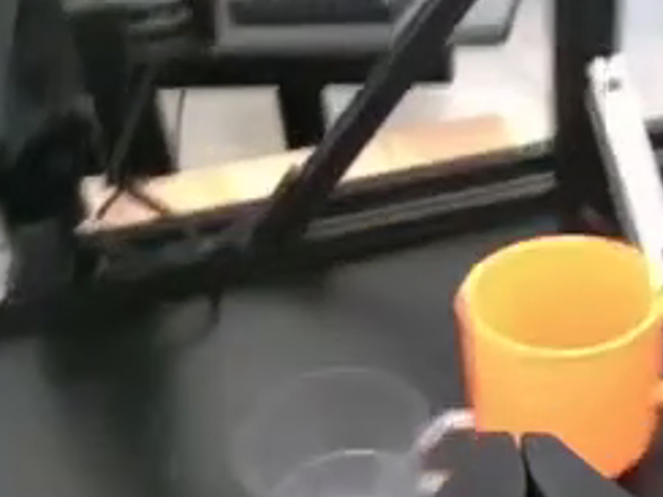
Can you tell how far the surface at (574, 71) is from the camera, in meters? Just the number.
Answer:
0.569
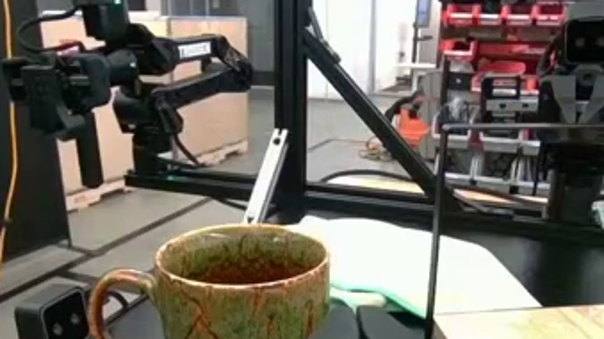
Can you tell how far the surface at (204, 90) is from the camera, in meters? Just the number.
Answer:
0.976
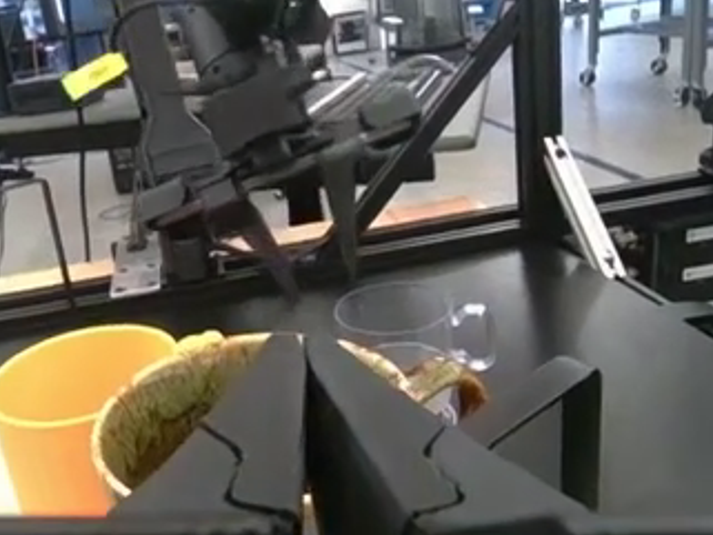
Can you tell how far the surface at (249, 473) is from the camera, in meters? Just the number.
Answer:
0.064
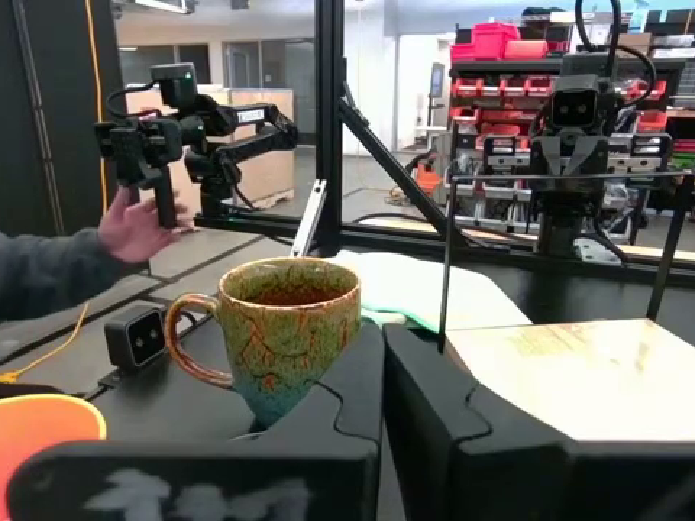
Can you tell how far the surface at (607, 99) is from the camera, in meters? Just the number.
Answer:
0.514
